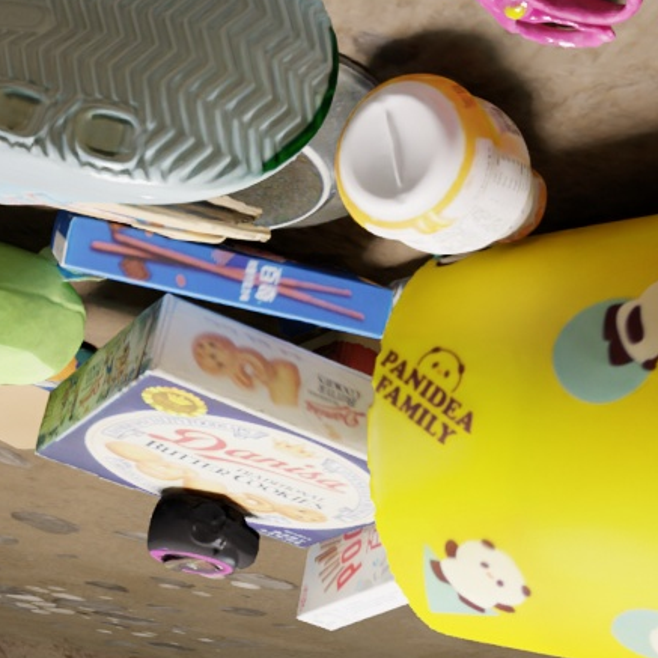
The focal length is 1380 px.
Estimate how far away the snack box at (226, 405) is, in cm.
75.1
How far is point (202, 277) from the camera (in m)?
0.660
